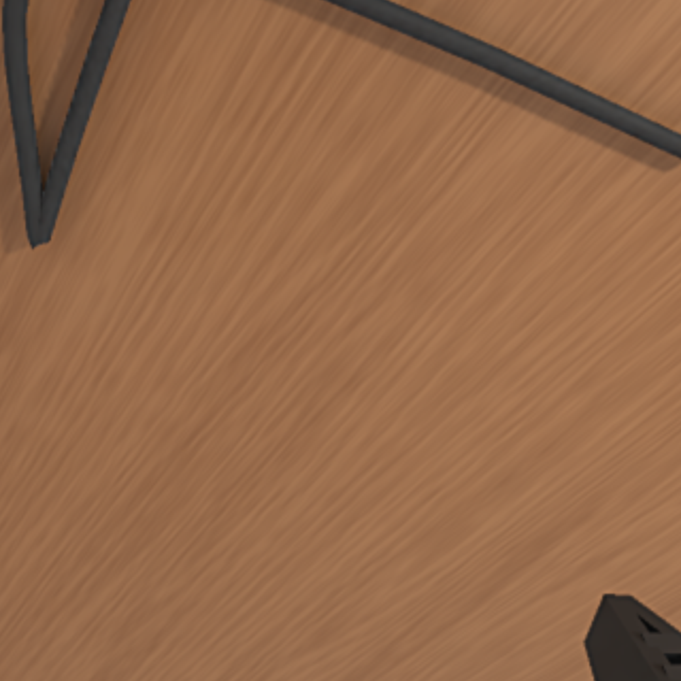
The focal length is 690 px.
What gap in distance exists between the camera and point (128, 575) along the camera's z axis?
301 mm

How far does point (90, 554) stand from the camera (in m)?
0.289

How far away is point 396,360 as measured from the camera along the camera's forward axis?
239 mm

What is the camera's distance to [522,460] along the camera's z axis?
0.276m

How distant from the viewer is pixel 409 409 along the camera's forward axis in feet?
0.832

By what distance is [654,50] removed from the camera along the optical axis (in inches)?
7.18

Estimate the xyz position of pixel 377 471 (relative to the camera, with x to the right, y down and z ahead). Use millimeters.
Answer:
(13, 50, 273)

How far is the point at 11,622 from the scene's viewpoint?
0.316 metres

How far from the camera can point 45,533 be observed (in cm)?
27.8

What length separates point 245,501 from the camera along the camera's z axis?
0.908 feet
